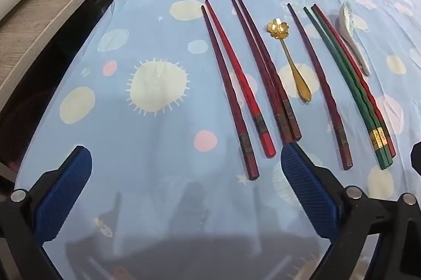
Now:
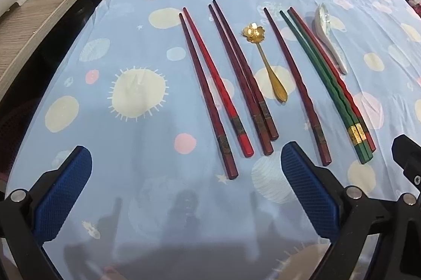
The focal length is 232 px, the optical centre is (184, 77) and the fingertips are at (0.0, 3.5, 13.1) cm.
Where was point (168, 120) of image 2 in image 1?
[187, 116]
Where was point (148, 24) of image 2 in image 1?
[169, 16]
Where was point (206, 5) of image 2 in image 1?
out of view
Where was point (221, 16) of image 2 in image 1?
[245, 10]
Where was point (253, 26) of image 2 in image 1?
[277, 21]
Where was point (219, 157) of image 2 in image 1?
[240, 157]
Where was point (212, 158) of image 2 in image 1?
[232, 157]
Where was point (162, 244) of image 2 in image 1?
[173, 245]
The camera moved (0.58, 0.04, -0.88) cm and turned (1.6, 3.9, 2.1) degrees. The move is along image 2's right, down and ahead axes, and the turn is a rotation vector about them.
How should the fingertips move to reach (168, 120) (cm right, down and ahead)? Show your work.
Match in image 1: (187, 116)
Lens distortion: small
Without the rotation = (187, 116) rotated by (-1.6, -3.9, -2.1) degrees = (173, 123)
Disparity in x = 173 - 168 = 5 px, too small to triangulate
Depth by eye ~ 21.5 cm
Right of the camera = (x - centre x) * depth / focal length = (168 - 184) * 21.5 / 232 = -1.5 cm
Down from the camera = (y - centre y) * depth / focal length = (120 - 77) * 21.5 / 232 = 4.0 cm
Offset = (right, down, depth) - fingertips = (-1.5, 4.0, 21.5) - (0.0, 3.5, 13.1) = (-1.5, 0.5, 8.4) cm
If I closed now, would that point be between the fingertips? no
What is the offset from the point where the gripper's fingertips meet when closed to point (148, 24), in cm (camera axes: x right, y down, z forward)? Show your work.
Match in image 1: (169, 16)
Lens distortion: small
Without the rotation = (169, 16) rotated by (-1.6, -3.9, -2.1) degrees = (151, 23)
Disparity in x = 151 - 148 = 3 px, too small to triangulate
Depth by eye ~ 32.1 cm
Right of the camera = (x - centre x) * depth / focal length = (148 - 184) * 32.1 / 232 = -5.0 cm
Down from the camera = (y - centre y) * depth / focal length = (24 - 77) * 32.1 / 232 = -7.3 cm
Offset = (right, down, depth) - fingertips = (-5.0, -7.3, 32.1) - (0.0, 3.5, 13.1) = (-5.0, -10.8, 19.0) cm
If I closed now, would that point be between the fingertips? no
